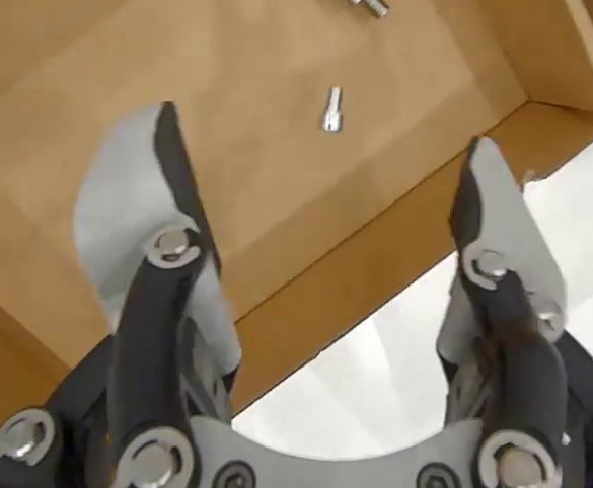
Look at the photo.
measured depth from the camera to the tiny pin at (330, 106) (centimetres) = 24.4
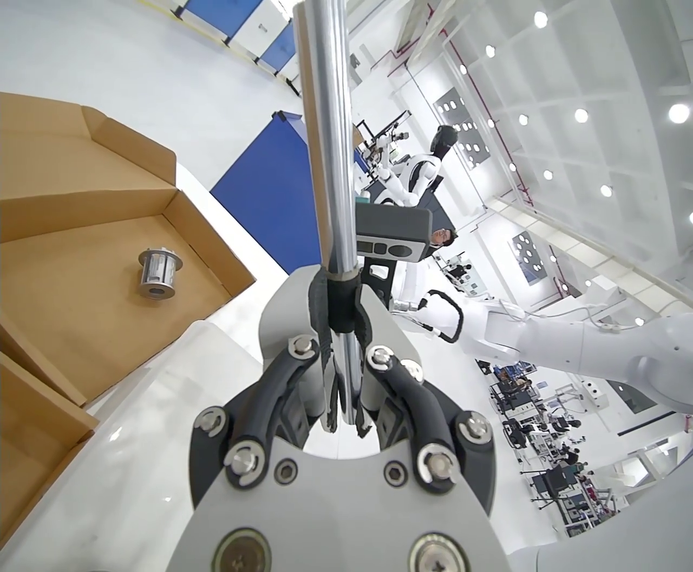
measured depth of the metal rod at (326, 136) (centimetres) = 8.7
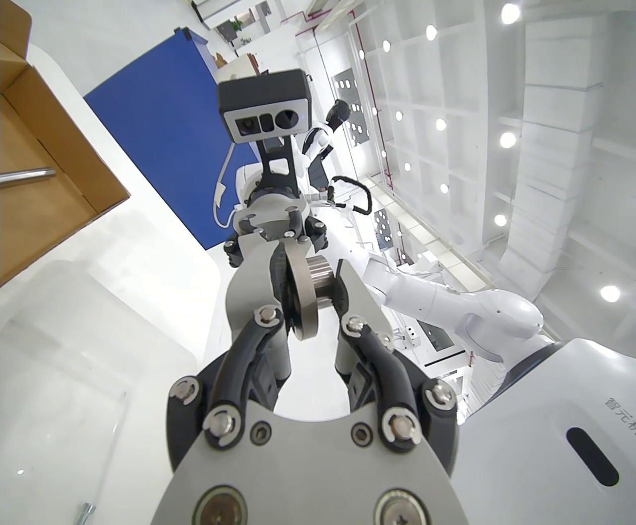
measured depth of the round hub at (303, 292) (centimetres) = 11.4
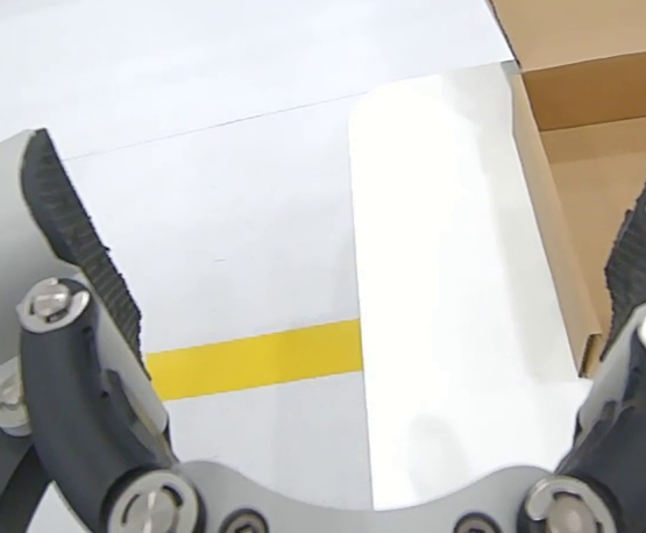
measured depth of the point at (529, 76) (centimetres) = 38.9
